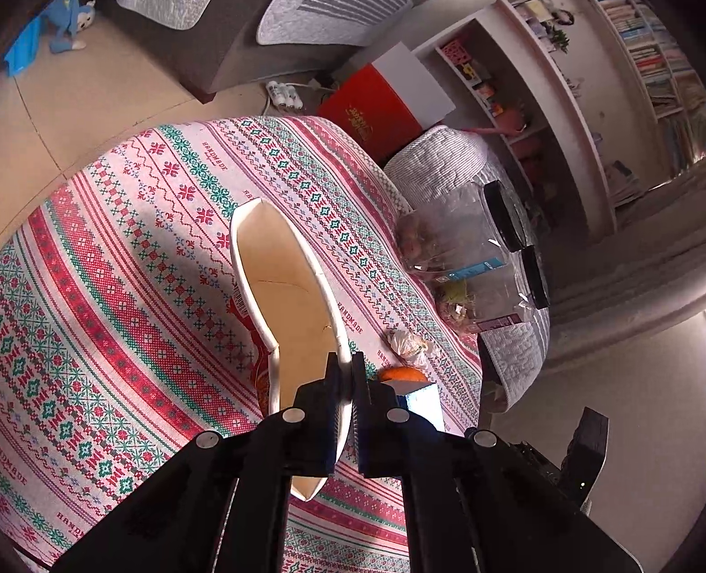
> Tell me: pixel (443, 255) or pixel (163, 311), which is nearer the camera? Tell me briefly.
Pixel (163, 311) is closest.
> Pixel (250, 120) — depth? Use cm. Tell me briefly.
26.5 centimeters from the camera.
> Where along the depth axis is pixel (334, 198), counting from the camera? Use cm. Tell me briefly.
Looks like 30.7 centimeters.
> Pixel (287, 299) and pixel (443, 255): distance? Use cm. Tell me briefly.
I get 24.2 centimeters.
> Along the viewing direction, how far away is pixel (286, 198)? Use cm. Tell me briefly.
26.4 centimeters or so.
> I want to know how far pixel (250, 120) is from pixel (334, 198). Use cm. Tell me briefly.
~14.3 centimeters
